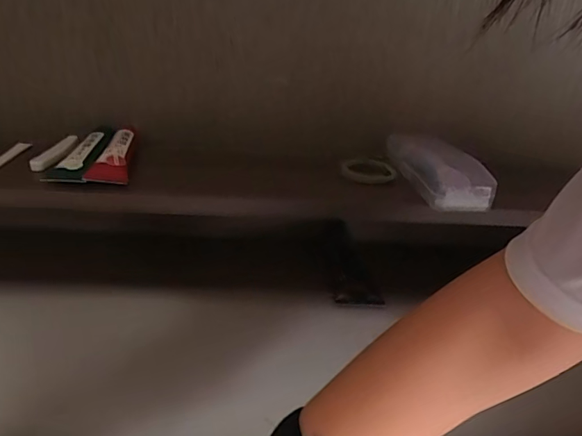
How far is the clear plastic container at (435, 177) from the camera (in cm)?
42.1
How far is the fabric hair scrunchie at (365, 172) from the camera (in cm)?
42.1
